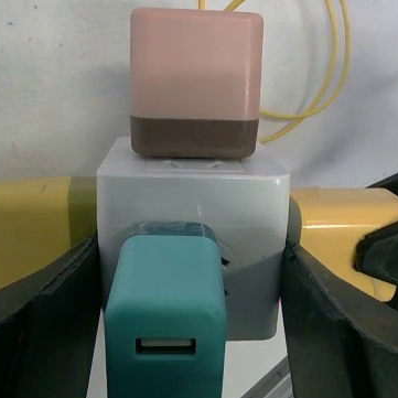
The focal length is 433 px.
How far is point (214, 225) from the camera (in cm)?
13.0
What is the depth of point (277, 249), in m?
0.136
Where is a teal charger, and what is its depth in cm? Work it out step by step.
Location: (165, 344)
Edges: (105, 334), (225, 334)
Size in the image = 225 - 105 = 120 px
Physical size ~ 2.5 cm
Depth = focal length * physical size / size in the image = 433 * 2.5 / 120 = 9.0 cm
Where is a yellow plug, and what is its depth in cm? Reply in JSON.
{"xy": [28, 227], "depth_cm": 14.0}
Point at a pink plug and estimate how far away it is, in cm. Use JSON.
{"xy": [195, 79], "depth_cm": 13.1}
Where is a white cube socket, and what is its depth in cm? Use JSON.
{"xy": [193, 216], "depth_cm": 12.9}
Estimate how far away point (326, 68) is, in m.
0.327
